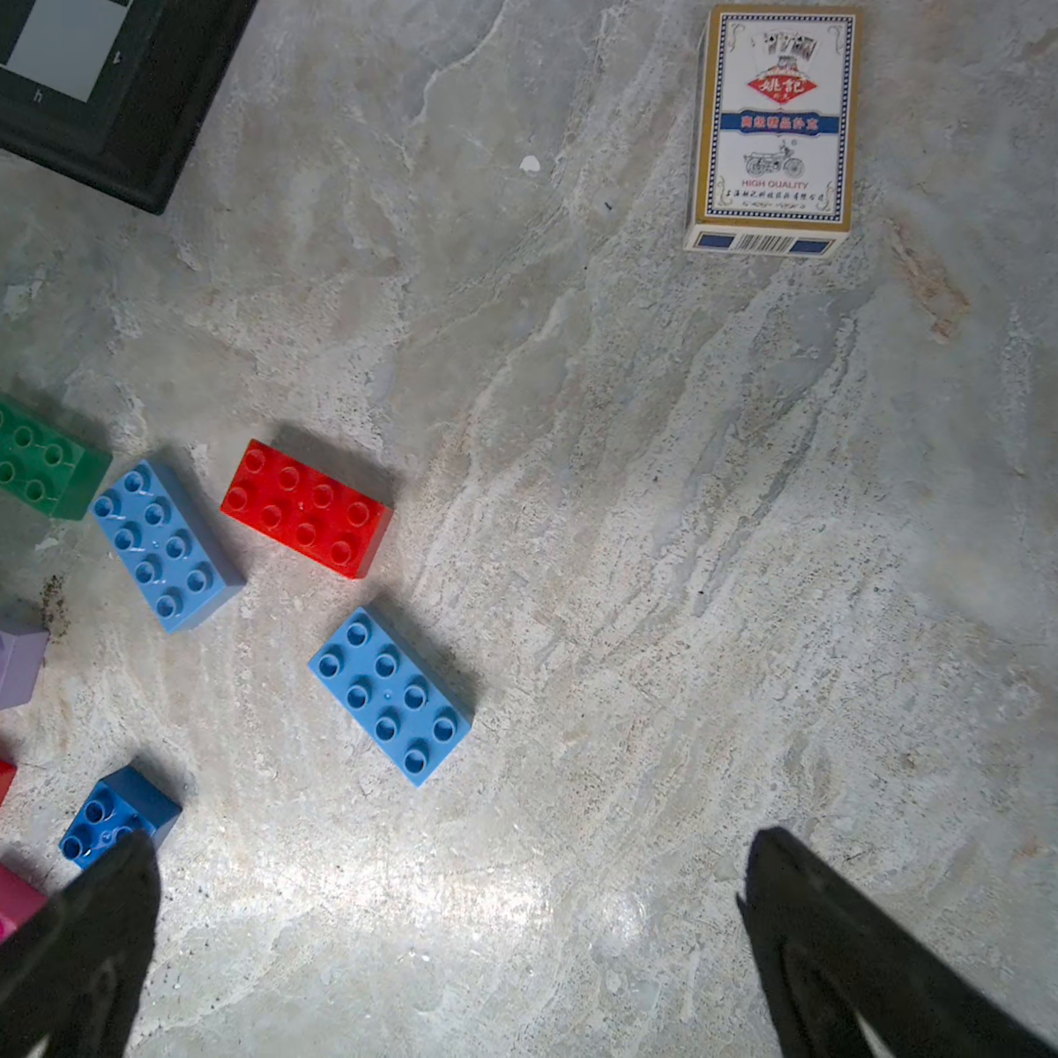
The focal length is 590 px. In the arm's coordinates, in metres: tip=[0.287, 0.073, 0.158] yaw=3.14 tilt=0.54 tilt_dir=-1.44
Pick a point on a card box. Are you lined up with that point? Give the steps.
Card box: at (773, 130)
Going straight down, the gripper lands at: (476, 682)
Error right in the image ~ 0.117 m
Error up in the image ~ 0.204 m
Image right, in the arm's axes = (cos(yaw), sin(yaw)) = (cos(3.14), sin(3.14)) = (-1.000, 0.002)
Image up, in the arm's axes = (-sin(yaw), cos(yaw)) = (-0.002, -1.000)
Move = error right * image right + error up * image up = 0.117 * (-1.000, 0.002) + 0.204 * (-0.002, -1.000) = (-0.117, -0.204) m
Target = tip + move = (0.287, 0.073) + (-0.117, -0.204) = (0.170, -0.131) m
Distance to move = sqrt((-0.117)**2 + (-0.204)**2) = 0.235 m
Lined up (within 0.02 m)? 0.235 >= 0.02, so no
